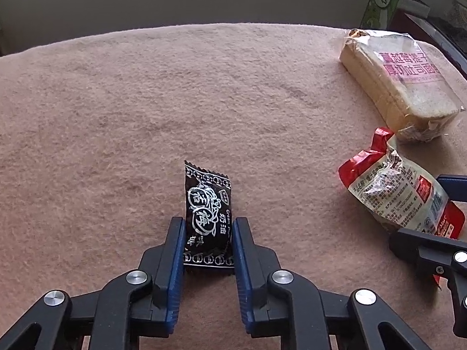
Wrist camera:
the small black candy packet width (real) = 2.2cm
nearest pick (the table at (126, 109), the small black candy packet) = the small black candy packet
